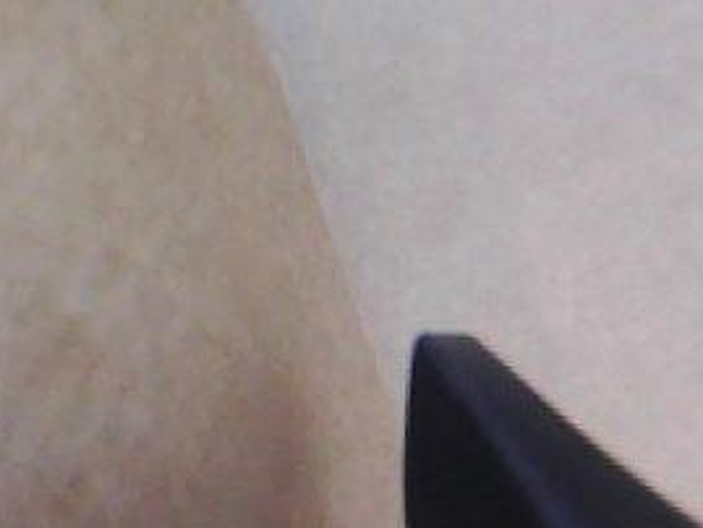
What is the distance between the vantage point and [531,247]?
186mm

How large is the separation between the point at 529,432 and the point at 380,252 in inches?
3.23

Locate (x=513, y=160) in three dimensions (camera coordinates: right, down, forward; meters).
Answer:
(0.022, -0.014, 0.180)

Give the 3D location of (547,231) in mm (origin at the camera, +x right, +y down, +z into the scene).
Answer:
(27, -5, 186)

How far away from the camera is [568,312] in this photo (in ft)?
0.63

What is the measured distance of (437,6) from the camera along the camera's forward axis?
0.556 ft

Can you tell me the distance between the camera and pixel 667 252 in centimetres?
19.0

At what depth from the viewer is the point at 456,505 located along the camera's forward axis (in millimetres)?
108

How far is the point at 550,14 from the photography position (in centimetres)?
17.3

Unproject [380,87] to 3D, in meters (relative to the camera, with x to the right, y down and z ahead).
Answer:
(0.004, -0.023, 0.172)

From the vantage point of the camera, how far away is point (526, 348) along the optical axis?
193 millimetres

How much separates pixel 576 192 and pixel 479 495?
0.293ft

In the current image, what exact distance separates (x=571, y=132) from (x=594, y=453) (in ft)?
0.28

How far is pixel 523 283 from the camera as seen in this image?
7.41 inches

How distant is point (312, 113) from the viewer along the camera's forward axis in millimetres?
172
